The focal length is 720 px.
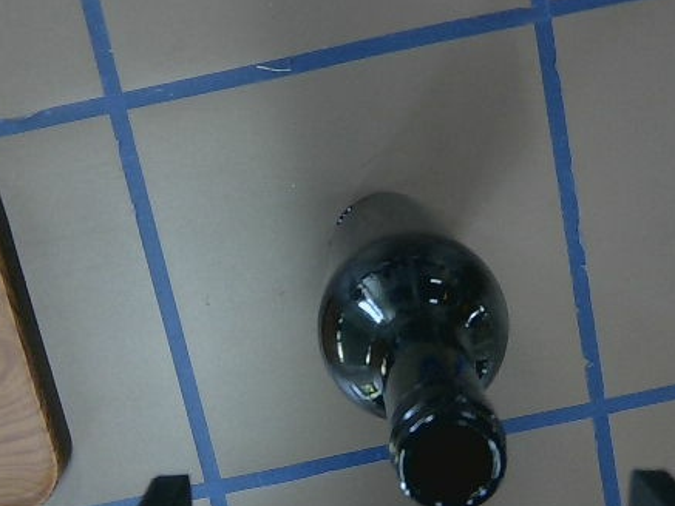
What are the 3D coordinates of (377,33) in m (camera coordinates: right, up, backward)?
(0.022, 0.122, -0.393)

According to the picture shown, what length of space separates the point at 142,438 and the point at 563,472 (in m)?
0.260

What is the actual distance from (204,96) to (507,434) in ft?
0.890

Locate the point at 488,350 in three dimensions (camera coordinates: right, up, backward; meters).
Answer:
(0.054, -0.035, -0.257)

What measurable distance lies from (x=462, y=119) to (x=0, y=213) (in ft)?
0.883

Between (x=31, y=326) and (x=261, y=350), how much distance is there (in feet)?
0.446

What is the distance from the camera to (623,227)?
0.416m

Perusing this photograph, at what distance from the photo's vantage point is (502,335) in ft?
0.871

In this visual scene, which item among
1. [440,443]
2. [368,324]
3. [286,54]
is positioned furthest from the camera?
[286,54]

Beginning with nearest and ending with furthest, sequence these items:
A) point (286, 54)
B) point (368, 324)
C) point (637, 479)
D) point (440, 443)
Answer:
point (637, 479) < point (440, 443) < point (368, 324) < point (286, 54)

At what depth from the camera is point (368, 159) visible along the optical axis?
407 mm

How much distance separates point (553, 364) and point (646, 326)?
6.0 centimetres

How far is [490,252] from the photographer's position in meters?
0.418

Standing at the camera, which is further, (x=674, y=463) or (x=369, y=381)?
(x=674, y=463)

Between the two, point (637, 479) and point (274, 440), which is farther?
point (274, 440)

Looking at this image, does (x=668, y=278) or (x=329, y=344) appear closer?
(x=329, y=344)

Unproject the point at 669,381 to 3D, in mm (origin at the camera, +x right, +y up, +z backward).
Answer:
(202, -79, -435)

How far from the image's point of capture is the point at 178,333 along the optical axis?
16.87 inches

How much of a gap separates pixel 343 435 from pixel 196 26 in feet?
0.838

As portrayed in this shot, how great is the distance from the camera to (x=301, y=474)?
1.469ft

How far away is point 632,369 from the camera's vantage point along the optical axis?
1.422ft

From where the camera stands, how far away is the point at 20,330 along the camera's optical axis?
1.387 ft

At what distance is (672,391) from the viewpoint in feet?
1.433
